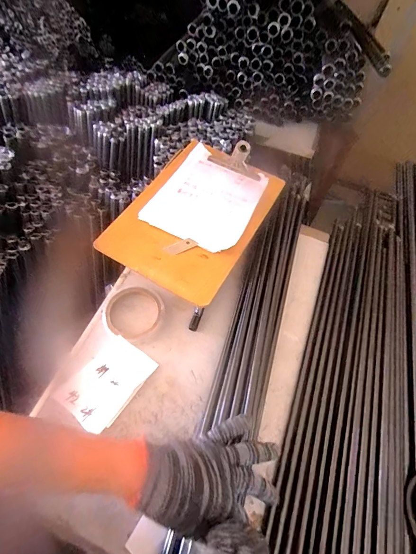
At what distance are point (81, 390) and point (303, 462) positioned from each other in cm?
33.4

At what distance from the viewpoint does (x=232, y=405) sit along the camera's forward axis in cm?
39.4

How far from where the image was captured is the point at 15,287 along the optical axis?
616 millimetres

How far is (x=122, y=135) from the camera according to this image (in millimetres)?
724

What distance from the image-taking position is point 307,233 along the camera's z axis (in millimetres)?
602

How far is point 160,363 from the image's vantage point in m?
0.478

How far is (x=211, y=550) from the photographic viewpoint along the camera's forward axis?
0.262 metres

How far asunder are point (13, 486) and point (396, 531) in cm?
44.8

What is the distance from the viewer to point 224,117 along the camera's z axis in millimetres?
726

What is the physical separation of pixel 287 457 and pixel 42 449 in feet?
1.033

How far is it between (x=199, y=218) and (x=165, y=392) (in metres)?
0.271

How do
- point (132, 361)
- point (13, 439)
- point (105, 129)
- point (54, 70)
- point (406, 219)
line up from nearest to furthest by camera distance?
1. point (13, 439)
2. point (132, 361)
3. point (406, 219)
4. point (105, 129)
5. point (54, 70)

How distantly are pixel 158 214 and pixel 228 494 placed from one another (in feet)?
1.211

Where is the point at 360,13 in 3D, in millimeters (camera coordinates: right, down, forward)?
(572, -991, 1147)

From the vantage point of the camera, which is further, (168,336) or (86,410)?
(168,336)

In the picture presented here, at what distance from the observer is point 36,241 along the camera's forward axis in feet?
2.156

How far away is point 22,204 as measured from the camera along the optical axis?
2.284ft

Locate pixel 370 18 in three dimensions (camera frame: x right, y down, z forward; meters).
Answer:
(0.619, -0.986, 1.165)

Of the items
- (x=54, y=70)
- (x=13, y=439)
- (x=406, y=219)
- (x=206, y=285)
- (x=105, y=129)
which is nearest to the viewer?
(x=13, y=439)

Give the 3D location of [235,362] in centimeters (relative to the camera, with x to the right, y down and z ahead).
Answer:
(4.0, 12.3, 43.6)

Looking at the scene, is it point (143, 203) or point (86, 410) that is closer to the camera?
point (86, 410)

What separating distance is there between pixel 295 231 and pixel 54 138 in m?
0.640

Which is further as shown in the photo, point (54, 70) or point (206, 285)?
point (54, 70)
